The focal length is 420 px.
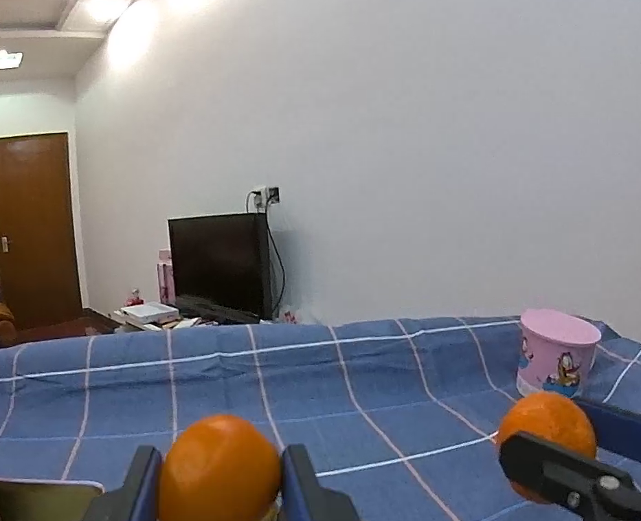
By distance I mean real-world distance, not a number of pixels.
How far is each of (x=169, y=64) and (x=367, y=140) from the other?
1577 millimetres

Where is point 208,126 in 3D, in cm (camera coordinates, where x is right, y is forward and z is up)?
(-54.4, 207.8, 71.8)

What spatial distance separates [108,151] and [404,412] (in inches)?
134.95

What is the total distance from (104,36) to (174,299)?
266.2 cm

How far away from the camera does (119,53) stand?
2.826 m

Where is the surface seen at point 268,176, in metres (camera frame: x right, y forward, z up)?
(-0.210, 1.795, 0.367)

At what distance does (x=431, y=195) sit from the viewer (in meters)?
1.285

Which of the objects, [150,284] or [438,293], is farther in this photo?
[150,284]

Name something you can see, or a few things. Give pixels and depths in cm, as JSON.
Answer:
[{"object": "open pink tin", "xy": [5, 489], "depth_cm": 16.4}]

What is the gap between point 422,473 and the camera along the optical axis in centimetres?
28.1

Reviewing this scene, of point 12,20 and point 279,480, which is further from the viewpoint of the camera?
point 12,20

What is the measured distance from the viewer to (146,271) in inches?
109.88

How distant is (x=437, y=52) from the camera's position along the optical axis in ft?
3.920

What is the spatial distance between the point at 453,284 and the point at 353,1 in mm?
1067

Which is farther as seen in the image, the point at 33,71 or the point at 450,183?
the point at 33,71

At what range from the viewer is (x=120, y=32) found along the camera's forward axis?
2.799m

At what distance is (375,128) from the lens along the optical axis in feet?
4.601

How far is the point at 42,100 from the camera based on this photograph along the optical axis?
349.9cm
